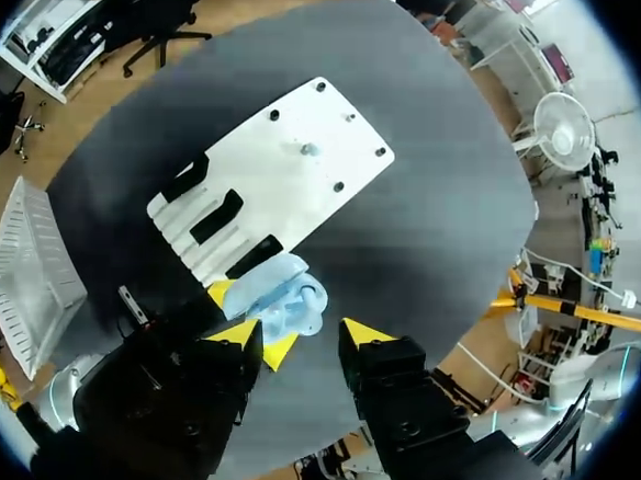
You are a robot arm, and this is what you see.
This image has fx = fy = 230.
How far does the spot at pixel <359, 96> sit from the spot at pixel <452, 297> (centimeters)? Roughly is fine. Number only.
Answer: 35
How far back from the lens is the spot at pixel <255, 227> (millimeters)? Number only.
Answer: 257
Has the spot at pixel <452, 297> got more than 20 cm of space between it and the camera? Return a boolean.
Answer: True
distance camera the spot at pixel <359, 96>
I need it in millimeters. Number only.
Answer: 291
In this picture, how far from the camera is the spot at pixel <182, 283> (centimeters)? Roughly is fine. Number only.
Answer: 24
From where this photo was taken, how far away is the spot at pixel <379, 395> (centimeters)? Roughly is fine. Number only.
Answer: 6
